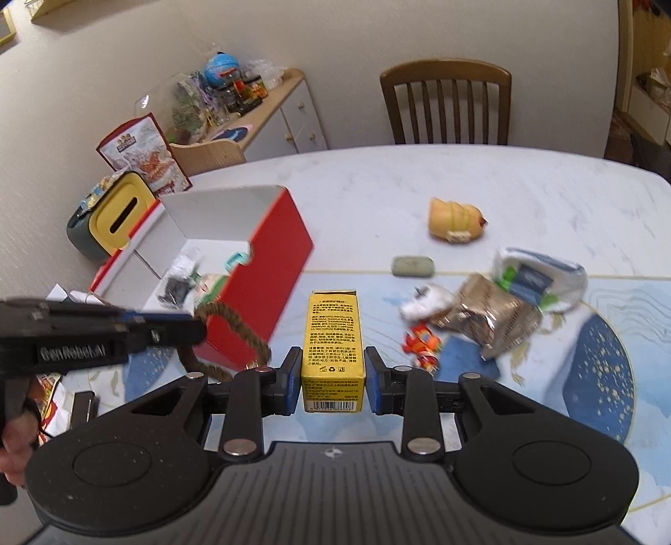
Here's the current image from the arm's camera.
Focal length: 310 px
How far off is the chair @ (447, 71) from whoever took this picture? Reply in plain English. Depth: 77.1 centimeters.
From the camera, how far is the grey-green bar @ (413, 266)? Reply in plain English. Its depth is about 34.5 centimeters.
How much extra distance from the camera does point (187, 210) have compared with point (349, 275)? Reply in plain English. I'd say 7.5 centimeters.
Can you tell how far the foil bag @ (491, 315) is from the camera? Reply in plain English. About 25.9 centimeters.
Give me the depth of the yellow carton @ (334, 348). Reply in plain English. 12.8 centimeters from the camera.
